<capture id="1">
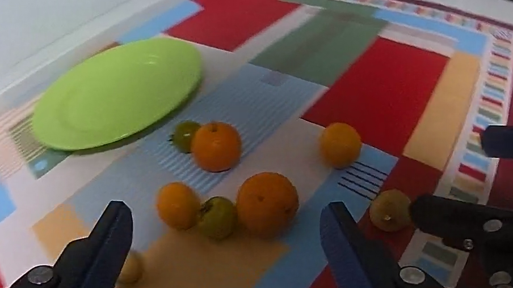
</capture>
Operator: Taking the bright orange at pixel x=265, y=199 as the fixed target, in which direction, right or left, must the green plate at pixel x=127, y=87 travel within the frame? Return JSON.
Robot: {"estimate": "right"}
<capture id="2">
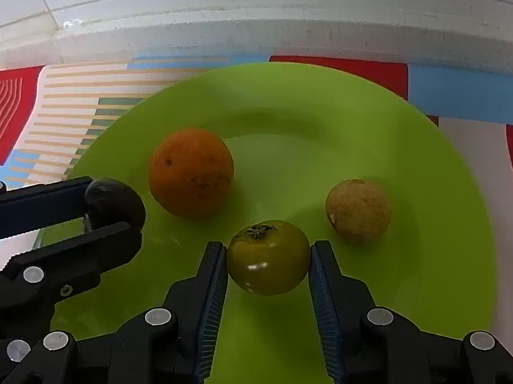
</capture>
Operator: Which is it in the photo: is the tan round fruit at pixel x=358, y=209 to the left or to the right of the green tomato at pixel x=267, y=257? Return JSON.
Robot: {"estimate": "right"}
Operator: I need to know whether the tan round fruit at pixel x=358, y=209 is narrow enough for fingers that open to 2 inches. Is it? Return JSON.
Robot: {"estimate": true}
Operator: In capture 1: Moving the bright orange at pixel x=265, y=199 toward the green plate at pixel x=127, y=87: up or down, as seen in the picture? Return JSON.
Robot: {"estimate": "up"}
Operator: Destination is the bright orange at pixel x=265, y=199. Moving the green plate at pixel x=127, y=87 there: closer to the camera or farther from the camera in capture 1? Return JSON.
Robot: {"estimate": "closer"}
